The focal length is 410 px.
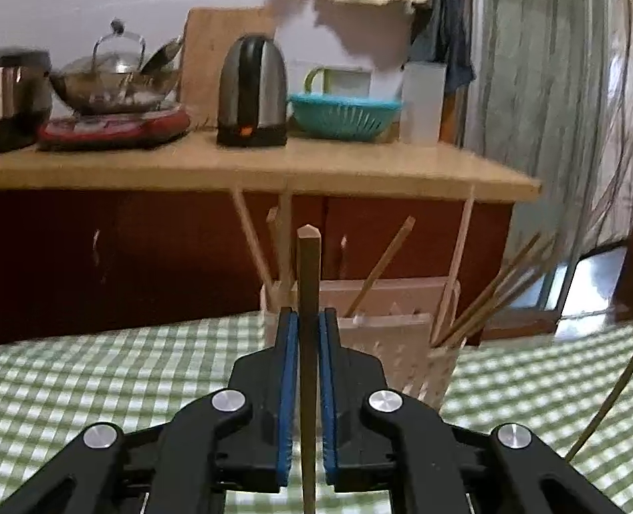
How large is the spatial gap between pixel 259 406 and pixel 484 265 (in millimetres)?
773

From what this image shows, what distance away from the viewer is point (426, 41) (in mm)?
1027

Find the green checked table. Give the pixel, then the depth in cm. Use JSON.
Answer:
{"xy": [55, 390], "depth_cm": 38.7}

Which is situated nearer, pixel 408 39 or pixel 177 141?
pixel 177 141

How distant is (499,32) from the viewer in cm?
135.2

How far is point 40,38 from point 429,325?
4.474 ft

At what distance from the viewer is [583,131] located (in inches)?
55.88

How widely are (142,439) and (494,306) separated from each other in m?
0.314

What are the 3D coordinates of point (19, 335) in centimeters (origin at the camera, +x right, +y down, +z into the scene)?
(-65.2, 19.0, 72.6)

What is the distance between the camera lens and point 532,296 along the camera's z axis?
174.5cm

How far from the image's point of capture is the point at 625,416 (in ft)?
1.255

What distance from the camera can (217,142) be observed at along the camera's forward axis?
2.675 ft

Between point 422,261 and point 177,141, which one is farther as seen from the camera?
point 177,141

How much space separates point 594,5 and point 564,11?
0.506 ft

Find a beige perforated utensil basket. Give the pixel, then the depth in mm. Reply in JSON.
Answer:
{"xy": [390, 336], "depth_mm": 335}

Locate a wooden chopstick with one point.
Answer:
(307, 390)

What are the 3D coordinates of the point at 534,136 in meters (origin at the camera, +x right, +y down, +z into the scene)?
(0.938, -0.494, 1.532)

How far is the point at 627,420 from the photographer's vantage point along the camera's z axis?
1.232ft

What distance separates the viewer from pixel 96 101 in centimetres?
73.7

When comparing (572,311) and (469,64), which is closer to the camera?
(469,64)
